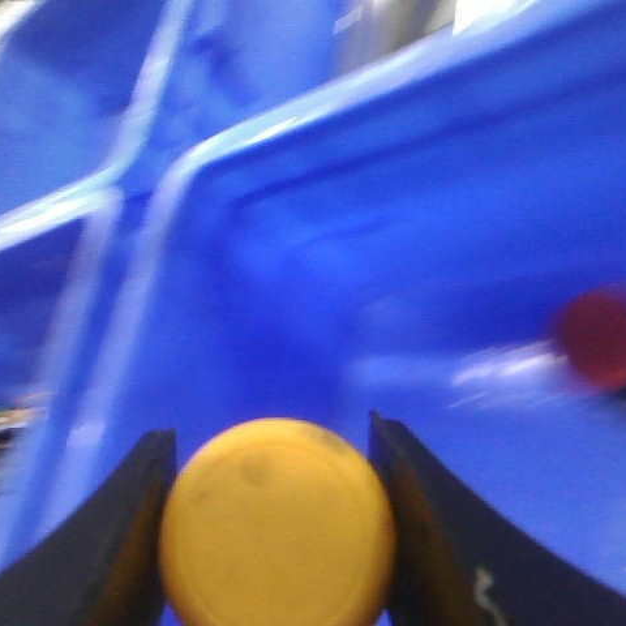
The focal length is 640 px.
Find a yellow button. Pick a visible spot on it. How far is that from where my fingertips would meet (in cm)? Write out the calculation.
Where the fingertips would meet: at (277, 474), depth: about 11.7 cm
Yellow button: at (278, 528), depth: about 9.8 cm
Forward = object depth - fingertip depth = 9.8 - 11.7 = -1.9 cm
Right of the fingertips: about 0.0 cm
Down from the fingertips: about 0.3 cm
Distance = sqrt(forward^2 + right^2 + down^2) = sqrt((-1.9)^2 + 0.0^2 + 0.3^2) = 1.9 cm
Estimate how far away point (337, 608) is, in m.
0.09
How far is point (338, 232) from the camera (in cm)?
34.2
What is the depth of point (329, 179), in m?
0.30
